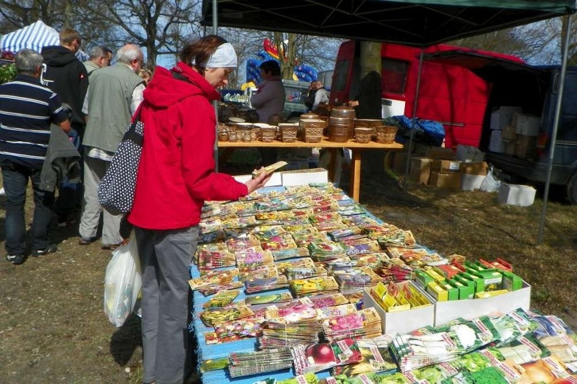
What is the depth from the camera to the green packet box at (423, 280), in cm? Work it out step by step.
Edge pixels: (415, 271), (428, 283)
True size across the view ≈ 8.6 cm
Size in the image = √((428 - 415)² + (283 - 271)²) = 18 px
Focal length ≈ 450 px
Distance from the camera = focal length × true size / size in the image = 450 × 8.6 / 18 = 215.0 cm
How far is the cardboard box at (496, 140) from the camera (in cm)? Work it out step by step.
Edge pixels: (496, 129), (496, 152)
True size across the view ≈ 38.7 cm
Size in the image = 152 - 129 = 23 px
Distance from the camera = focal length × true size / size in the image = 450 × 38.7 / 23 = 757.2 cm
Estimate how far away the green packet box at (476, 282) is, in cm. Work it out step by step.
Edge pixels: (464, 272), (483, 291)
True size across the view ≈ 13.1 cm
Size in the image = √((483 - 464)² + (291 - 272)²) = 27 px
Distance from the camera = focal length × true size / size in the image = 450 × 13.1 / 27 = 218.3 cm
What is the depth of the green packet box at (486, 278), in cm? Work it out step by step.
Edge pixels: (466, 272), (500, 273)
True size across the view ≈ 16.3 cm
Size in the image = √((500 - 466)² + (273 - 272)²) = 34 px
Distance from the camera = focal length × true size / size in the image = 450 × 16.3 / 34 = 215.7 cm
